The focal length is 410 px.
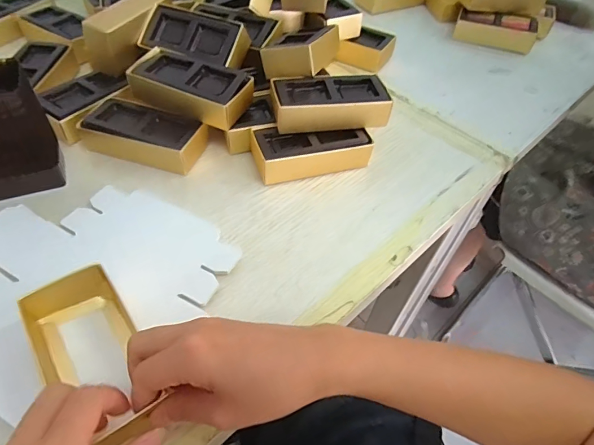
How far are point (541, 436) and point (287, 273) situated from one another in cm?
20.2

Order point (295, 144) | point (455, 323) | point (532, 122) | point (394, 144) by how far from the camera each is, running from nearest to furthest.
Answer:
point (295, 144) < point (394, 144) < point (532, 122) < point (455, 323)

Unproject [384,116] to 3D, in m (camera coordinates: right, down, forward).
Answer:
(0.089, -0.107, 0.411)

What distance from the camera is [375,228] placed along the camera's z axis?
380 mm

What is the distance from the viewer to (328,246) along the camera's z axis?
364mm

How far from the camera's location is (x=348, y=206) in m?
0.394

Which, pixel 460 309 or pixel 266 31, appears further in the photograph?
pixel 460 309

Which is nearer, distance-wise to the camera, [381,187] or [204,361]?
[204,361]

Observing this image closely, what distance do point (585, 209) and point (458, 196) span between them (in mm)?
400

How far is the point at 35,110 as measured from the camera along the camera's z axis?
34.6 cm

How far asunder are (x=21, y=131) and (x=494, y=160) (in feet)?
1.514

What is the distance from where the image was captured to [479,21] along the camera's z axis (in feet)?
2.014

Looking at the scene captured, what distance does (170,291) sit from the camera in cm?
31.9

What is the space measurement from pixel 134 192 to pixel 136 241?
62mm

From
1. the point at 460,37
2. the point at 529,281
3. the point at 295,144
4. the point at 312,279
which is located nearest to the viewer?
the point at 312,279

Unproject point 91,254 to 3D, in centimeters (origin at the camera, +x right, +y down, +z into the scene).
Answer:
(-17.2, 2.7, 34.0)

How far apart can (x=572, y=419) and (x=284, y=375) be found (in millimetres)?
176

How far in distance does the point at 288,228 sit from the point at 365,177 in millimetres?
106

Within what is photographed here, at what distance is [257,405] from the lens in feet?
0.723

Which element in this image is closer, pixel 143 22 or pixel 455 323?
pixel 143 22

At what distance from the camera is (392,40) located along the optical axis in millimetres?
558

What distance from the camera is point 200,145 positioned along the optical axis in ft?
1.396

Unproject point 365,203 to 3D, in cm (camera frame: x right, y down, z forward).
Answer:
(6.7, -1.9, 40.0)
